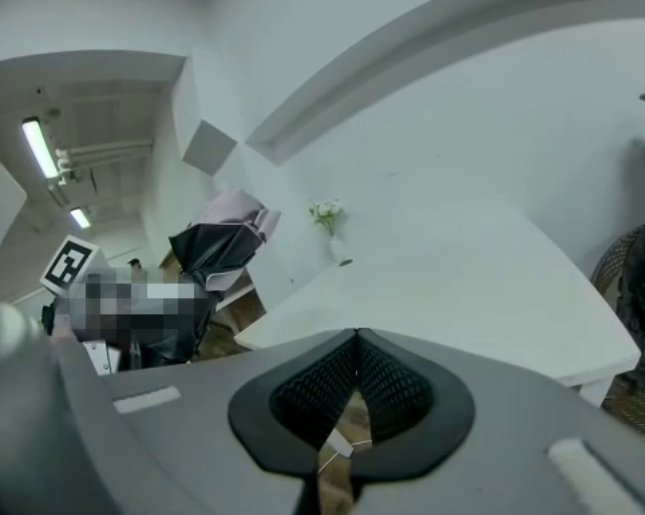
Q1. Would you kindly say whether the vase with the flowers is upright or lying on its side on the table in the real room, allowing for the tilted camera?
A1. Upright

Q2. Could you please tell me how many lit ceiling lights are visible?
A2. Two lit lights

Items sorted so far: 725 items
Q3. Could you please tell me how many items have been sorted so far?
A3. 725 items

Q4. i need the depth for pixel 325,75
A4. 56.7 centimeters.

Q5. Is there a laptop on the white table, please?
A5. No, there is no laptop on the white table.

